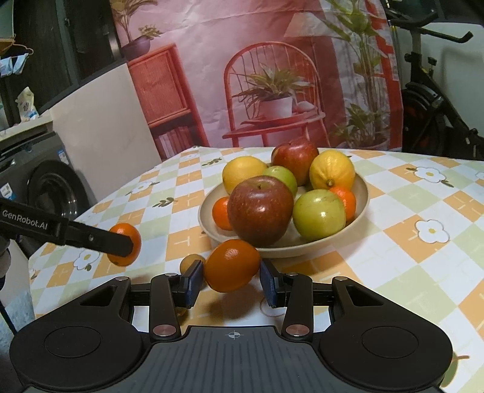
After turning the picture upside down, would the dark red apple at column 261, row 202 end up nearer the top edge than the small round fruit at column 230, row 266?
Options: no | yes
no
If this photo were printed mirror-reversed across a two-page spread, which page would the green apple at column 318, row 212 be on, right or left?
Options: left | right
left
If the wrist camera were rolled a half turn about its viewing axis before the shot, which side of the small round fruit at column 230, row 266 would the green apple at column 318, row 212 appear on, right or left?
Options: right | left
left
